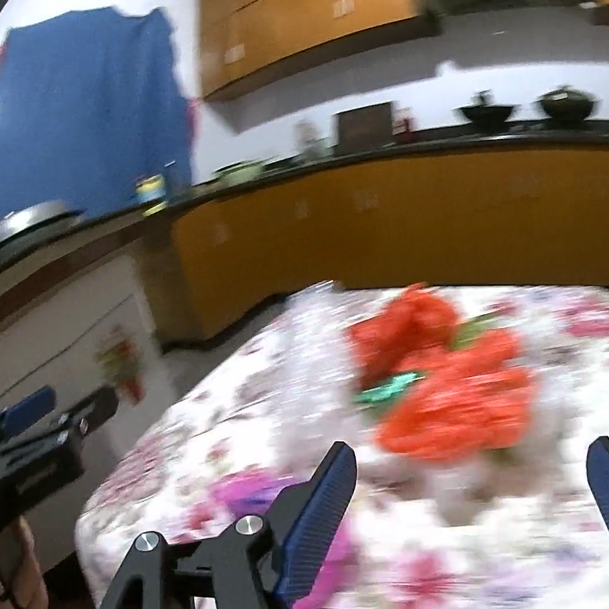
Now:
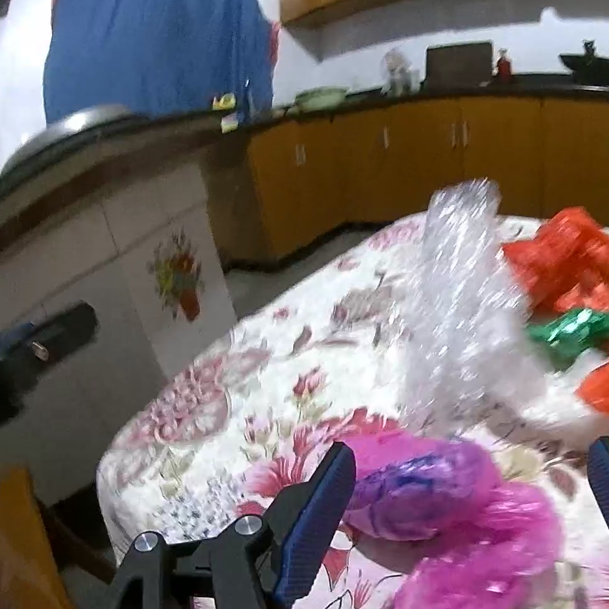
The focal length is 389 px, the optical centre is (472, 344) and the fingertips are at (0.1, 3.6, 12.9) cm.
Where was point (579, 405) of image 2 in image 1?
[379, 449]
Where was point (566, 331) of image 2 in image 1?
[385, 393]
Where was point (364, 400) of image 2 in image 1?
[257, 458]
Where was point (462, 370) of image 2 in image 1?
[309, 431]
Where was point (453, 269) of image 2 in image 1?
[303, 356]
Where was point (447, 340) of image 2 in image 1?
[297, 410]
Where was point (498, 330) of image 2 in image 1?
[332, 399]
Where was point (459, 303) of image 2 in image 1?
[306, 382]
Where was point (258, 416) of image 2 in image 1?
[185, 477]
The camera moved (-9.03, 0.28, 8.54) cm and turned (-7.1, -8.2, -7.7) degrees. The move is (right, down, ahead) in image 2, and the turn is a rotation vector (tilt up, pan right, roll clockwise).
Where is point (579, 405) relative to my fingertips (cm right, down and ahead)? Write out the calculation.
Match in image 1: (379, 449)
Lens distortion: small
Without the rotation = (379, 449) rotated by (7.1, 8.2, 7.7) degrees = (428, 388)
Parallax in x = 428 - 579 = -151 px
Pixels from centre = 428 - 472 = -44 px
Depth = (focal length · move right - pixels from centre · move ahead) / parallax = (389 · (-9.03) - (-44) · 8.54) / (-151) = (-3512.67 - (-375.76)) / (-151) = -3136.91 / (-151) = 20.8 cm
Right of the camera ≈ 5.9 cm
Down from the camera ≈ 3.4 cm
Offset = (right, down, depth) - fingertips = (5.9, 3.4, 20.8) - (0.1, 3.6, 12.9) = (5.8, -0.2, 7.9) cm
Between the fingers? no
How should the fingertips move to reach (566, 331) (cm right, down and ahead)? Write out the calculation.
Match in image 1: (385, 393)
Lens distortion: small
Without the rotation = (385, 393) rotated by (7.1, 8.2, 7.7) degrees = (440, 336)
Parallax in x = 440 - 566 = -126 px
Pixels from centre = 440 - 472 = -32 px
Depth = (focal length · move right - pixels from centre · move ahead) / parallax = (389 · (-9.03) - (-32) · 8.54) / (-126) = (-3512.67 - (-273.28)) / (-126) = -3239.39 / (-126) = 25.7 cm
Right of the camera = (x - centre x) · depth / focal length = (566 - 472) · 25.7 / 389 = 6.2 cm
Down from the camera = (y - centre y) · depth / focal length = (331 - 344) · 25.7 / 389 = -0.9 cm
Offset = (right, down, depth) - fingertips = (6.2, -0.9, 25.7) - (0.1, 3.6, 12.9) = (6.1, -4.5, 12.8) cm
Between the fingers? no
